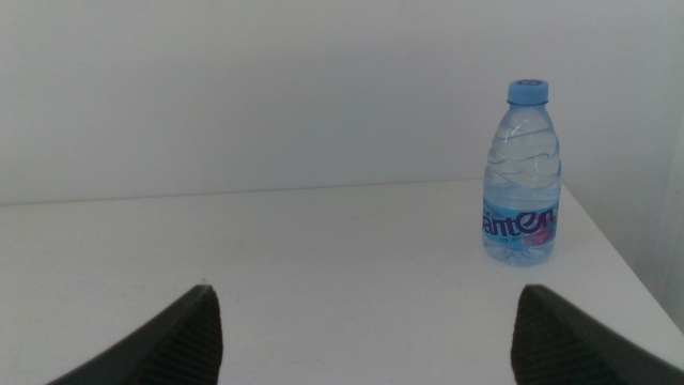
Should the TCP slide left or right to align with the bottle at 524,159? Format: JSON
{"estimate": "right"}
